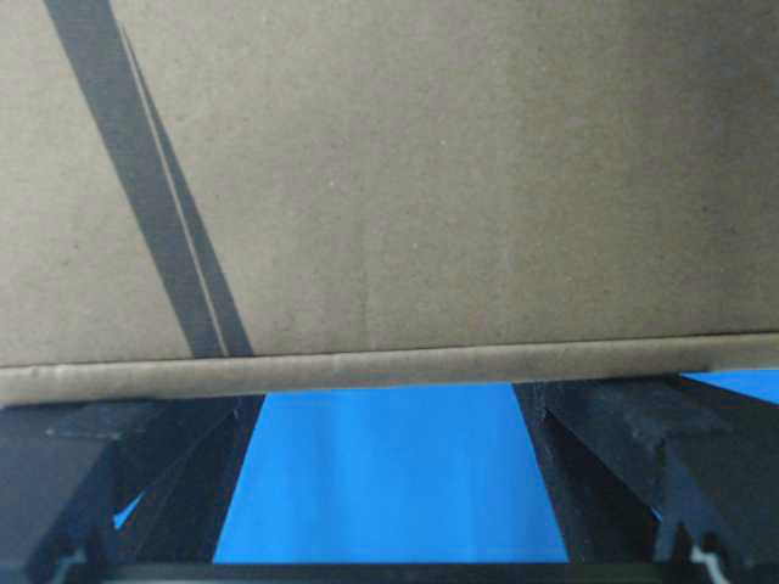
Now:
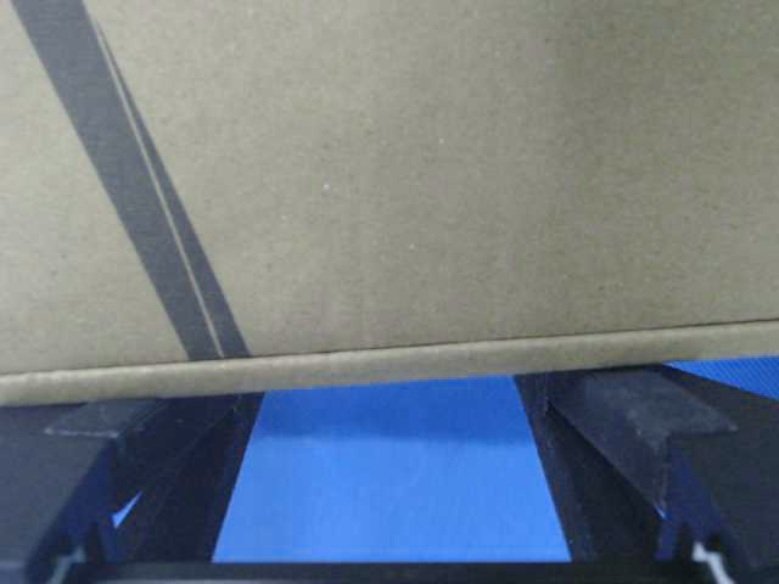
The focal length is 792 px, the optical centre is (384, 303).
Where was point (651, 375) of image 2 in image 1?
on the gripper
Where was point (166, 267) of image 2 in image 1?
moved
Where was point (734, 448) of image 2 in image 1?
on the gripper
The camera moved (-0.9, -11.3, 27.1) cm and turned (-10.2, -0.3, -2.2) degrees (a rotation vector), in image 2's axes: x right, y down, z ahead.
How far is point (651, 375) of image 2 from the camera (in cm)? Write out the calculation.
Same point in image 1: it moves with the camera, so can't triangulate
Depth by eye ~ 10.7 cm
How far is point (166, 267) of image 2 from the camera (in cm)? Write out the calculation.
Same point in image 1: it moved, so can't triangulate
Depth by eye ~ 9.8 cm
